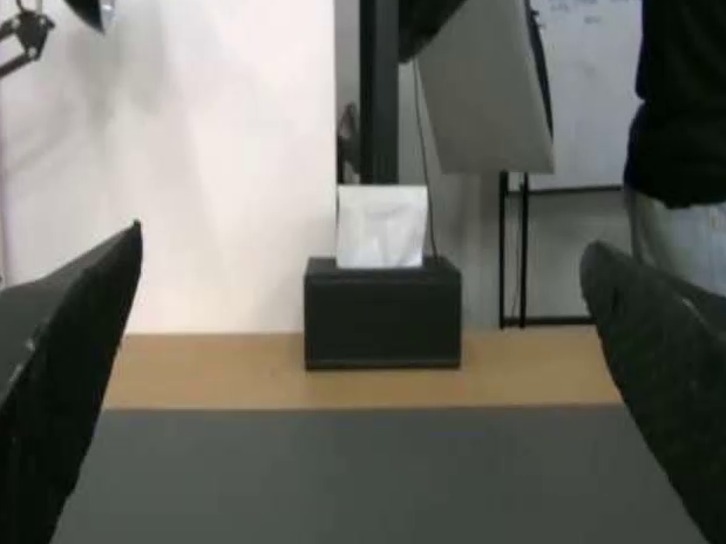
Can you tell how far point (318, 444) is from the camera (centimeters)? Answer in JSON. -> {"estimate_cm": 54}
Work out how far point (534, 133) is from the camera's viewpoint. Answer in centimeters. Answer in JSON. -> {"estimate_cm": 190}
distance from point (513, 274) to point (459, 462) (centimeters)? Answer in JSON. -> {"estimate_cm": 266}
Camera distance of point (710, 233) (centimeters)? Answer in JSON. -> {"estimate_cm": 130}
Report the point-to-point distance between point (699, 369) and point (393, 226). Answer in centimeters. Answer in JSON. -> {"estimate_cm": 69}
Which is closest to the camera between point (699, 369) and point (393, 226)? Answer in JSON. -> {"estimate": "point (699, 369)"}
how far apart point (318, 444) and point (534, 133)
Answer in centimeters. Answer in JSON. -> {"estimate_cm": 156}
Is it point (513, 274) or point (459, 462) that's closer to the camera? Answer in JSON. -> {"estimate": "point (459, 462)"}
